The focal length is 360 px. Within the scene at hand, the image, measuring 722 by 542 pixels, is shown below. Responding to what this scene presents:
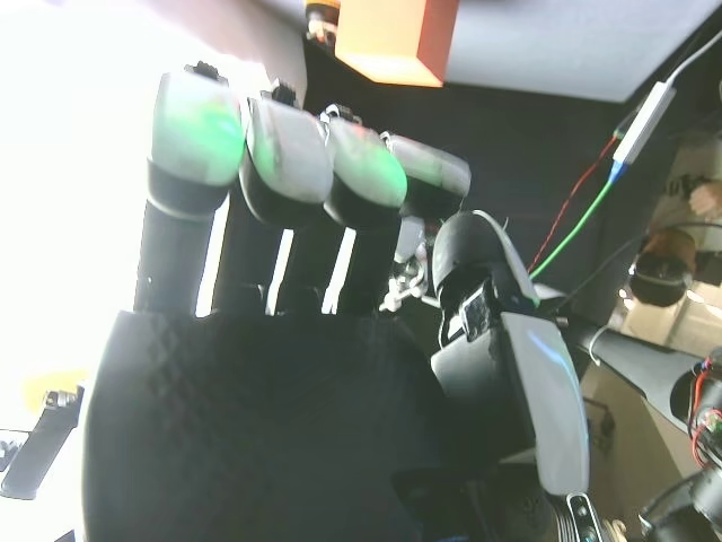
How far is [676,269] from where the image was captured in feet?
3.501

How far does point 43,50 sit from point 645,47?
69.7 cm

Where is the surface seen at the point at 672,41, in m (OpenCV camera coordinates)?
(0.384, -0.309, 0.412)

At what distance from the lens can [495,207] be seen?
2.533 feet

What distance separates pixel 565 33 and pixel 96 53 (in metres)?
0.561

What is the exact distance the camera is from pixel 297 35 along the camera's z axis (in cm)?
54.8

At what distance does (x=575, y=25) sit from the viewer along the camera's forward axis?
1.389 feet

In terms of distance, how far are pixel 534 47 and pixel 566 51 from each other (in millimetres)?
46

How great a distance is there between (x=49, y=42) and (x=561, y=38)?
60.1cm

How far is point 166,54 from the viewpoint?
1.345 ft

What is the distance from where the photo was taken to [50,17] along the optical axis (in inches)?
12.64

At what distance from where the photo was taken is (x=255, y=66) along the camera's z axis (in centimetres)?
50.3

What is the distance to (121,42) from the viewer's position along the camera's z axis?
372mm

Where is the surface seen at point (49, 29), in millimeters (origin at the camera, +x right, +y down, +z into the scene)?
(-306, -255, 323)

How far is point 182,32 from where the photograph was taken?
417 millimetres

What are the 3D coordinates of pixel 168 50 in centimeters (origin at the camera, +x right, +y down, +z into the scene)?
(-23.1, -28.7, 41.1)
